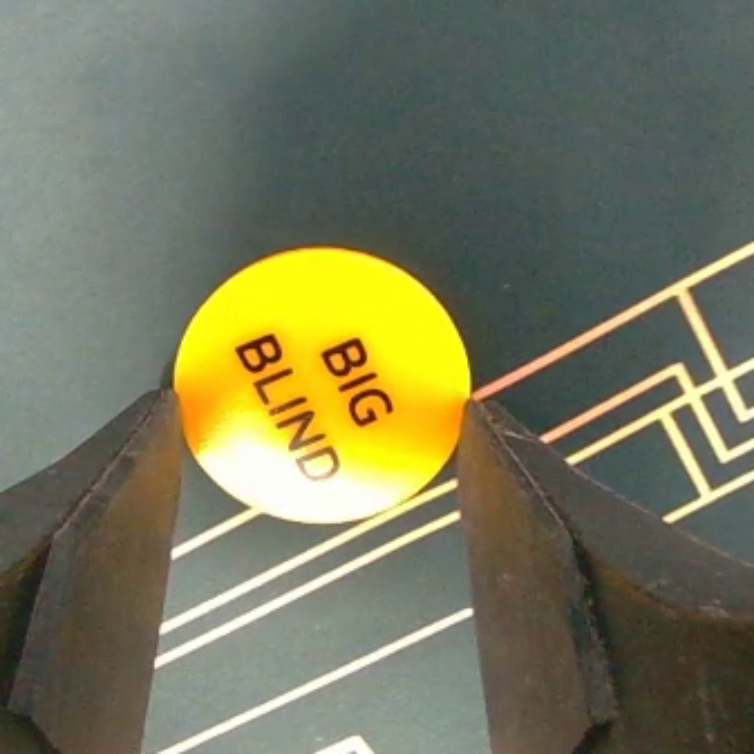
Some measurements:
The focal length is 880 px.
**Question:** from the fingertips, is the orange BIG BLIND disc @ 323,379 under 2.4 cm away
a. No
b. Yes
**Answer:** b.

